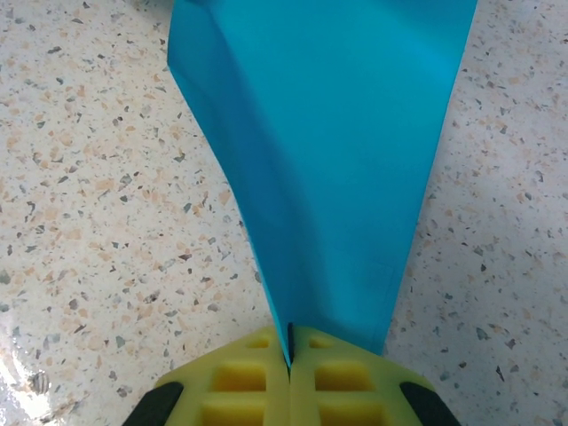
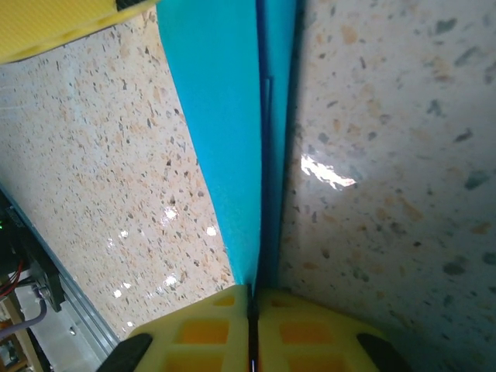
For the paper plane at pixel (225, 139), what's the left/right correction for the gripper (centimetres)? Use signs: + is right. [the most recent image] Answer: -0.7
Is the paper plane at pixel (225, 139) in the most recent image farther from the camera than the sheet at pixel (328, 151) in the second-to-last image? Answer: No
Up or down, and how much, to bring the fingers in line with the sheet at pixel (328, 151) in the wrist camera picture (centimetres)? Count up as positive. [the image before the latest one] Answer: +4.1
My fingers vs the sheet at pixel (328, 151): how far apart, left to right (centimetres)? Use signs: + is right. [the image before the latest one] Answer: +1.3
